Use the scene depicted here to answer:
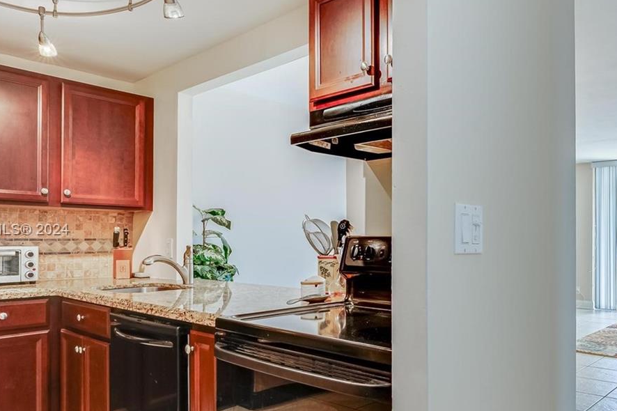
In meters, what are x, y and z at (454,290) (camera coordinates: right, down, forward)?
(0.34, 0.19, 1.12)

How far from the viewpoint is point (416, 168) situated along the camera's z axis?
109 cm

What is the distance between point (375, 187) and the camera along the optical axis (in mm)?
2363

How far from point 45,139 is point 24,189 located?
0.33 meters

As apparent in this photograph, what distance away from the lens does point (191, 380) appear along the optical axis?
1970 mm

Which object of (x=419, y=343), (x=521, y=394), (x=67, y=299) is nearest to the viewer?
(x=419, y=343)

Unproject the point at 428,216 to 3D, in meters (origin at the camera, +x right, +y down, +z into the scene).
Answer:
(0.26, 0.02, 1.07)

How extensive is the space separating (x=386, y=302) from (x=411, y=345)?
85cm

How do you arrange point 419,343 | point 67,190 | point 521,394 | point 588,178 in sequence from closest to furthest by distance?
point 419,343 → point 521,394 → point 67,190 → point 588,178

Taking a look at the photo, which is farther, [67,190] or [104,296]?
[67,190]

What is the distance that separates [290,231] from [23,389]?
3211mm

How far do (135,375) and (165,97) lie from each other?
2125mm

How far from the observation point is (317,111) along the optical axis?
86.6 inches

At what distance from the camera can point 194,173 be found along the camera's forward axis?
16.5 feet

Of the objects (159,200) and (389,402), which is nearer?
(389,402)

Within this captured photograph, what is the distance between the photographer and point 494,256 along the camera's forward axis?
1.24 m

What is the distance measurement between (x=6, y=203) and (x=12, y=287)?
52 centimetres

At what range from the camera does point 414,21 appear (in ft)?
3.69

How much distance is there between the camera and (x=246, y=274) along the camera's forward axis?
17.5ft

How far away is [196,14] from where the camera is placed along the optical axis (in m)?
2.90

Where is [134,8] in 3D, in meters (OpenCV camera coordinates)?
(-0.82, -0.96, 2.77)

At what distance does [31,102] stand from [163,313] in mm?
2007

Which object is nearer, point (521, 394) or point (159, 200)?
point (521, 394)
